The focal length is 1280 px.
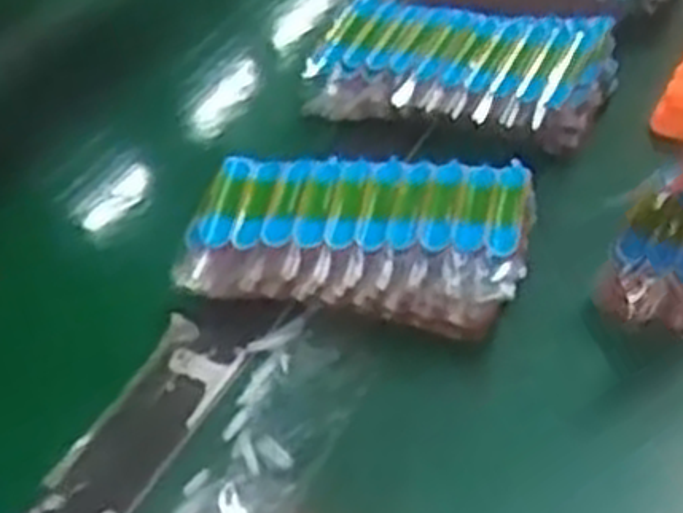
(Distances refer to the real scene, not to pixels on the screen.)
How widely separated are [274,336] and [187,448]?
0.074 metres

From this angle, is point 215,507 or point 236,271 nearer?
point 215,507

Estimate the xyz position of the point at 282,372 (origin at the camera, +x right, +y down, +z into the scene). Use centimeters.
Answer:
(-2.7, 5.3, 59.6)

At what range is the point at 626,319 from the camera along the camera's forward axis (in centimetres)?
58.7

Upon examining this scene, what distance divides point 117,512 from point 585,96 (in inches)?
12.63

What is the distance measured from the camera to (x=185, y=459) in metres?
0.562

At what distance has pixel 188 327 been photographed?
0.622m

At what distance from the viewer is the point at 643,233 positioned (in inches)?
23.79

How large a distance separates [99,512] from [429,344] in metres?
0.161

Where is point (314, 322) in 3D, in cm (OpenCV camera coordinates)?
(-1.3, 3.1, 61.0)

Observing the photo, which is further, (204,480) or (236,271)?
(236,271)

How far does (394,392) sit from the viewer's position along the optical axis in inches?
22.94

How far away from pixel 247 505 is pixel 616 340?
0.183m

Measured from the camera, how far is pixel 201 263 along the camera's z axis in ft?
2.043

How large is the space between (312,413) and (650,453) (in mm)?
151

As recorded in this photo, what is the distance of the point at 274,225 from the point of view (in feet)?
2.016

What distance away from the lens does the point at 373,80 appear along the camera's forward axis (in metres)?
0.724

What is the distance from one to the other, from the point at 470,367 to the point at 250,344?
106 millimetres

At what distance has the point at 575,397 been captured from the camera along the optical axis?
0.575m

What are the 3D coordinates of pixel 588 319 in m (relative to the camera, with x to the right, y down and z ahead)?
(0.114, 0.029, 0.587)
